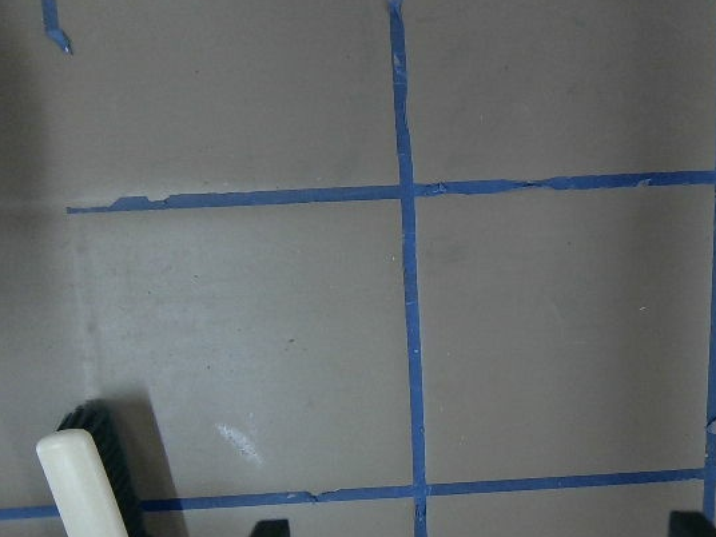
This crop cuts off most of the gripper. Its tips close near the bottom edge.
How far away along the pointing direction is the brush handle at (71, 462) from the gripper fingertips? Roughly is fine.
26 centimeters.
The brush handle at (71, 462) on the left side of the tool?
Yes.
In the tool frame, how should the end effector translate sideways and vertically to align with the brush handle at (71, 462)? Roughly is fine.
26 centimeters to the left; 8 centimeters down.
